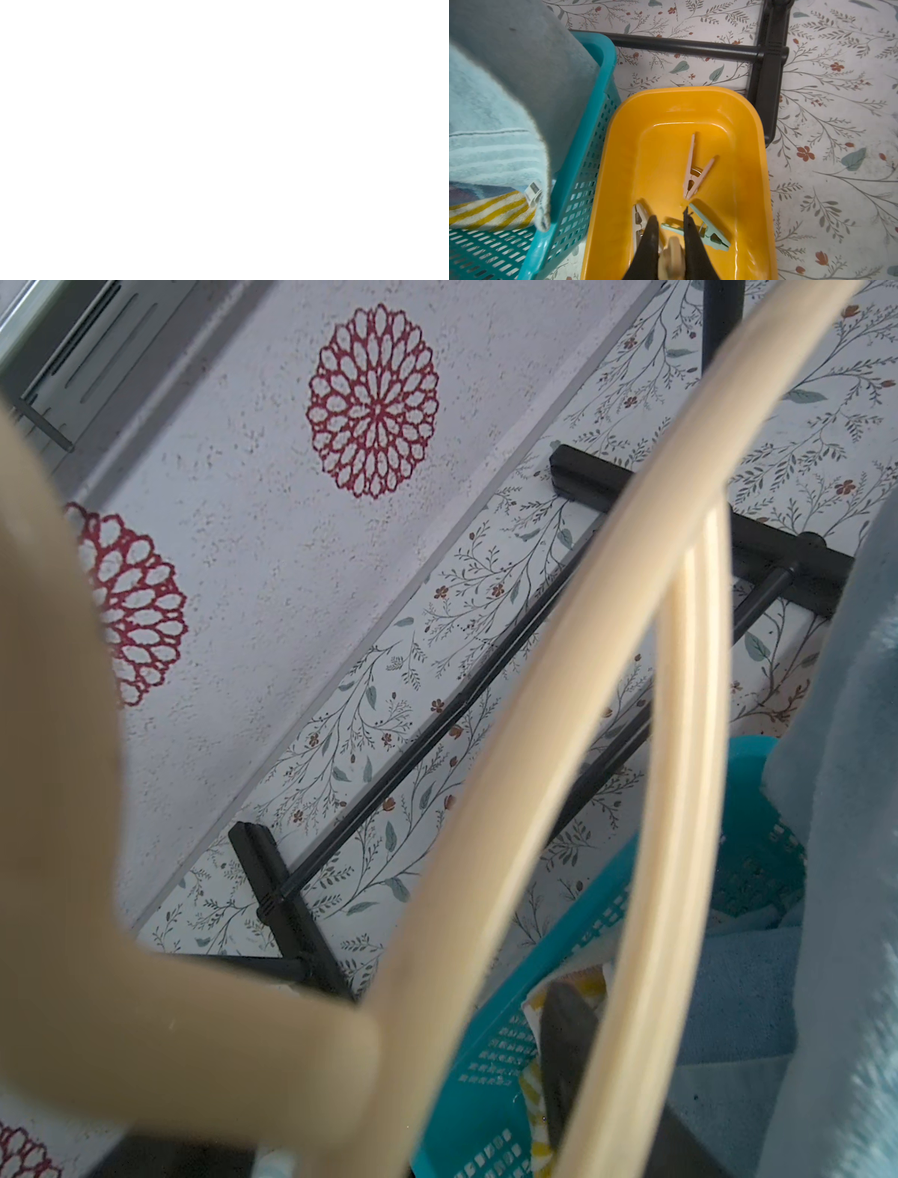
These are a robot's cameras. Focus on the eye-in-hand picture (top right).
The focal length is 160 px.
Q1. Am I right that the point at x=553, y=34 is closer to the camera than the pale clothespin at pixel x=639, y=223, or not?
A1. Yes

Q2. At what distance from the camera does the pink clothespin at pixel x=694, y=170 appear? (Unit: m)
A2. 0.207 meters

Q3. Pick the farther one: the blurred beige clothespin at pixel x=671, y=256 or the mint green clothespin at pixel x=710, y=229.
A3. The mint green clothespin

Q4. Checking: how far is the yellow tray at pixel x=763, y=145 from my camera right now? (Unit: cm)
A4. 14.3 centimeters

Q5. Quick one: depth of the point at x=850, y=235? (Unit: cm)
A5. 16.8 centimeters

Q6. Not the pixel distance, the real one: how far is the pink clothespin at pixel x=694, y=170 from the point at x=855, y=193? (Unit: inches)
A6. 7.1 inches

